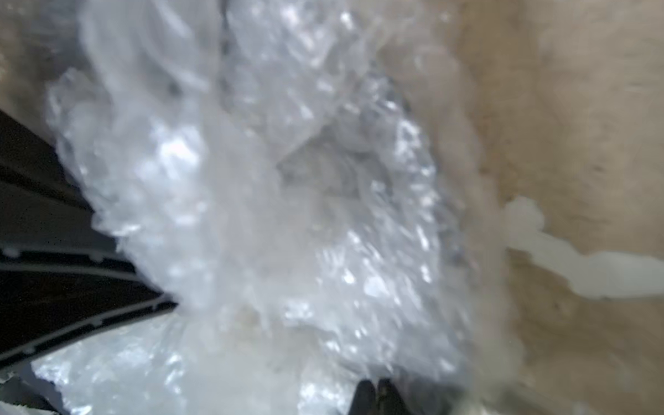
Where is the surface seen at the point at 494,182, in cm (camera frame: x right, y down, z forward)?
(3.5, -0.5, 7.5)

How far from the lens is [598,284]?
0.07 metres

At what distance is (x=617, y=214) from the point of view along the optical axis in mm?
66

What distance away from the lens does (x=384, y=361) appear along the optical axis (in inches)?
3.36

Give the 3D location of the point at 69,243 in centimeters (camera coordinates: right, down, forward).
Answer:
(-6.1, 0.8, 9.6)

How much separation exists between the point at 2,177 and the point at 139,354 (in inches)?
2.28

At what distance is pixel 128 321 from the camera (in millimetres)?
118

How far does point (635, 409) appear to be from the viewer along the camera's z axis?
0.249ft

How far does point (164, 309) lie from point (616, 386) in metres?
0.12

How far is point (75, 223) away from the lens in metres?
0.10

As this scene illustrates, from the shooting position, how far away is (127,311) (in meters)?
0.12

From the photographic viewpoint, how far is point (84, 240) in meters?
0.10

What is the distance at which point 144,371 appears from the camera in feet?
0.39

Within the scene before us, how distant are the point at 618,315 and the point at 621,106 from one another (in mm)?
40

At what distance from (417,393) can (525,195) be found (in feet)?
0.16

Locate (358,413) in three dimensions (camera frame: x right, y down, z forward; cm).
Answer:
(0.6, 4.1, 8.2)

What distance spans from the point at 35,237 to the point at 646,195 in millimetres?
127

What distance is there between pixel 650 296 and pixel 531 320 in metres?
0.02
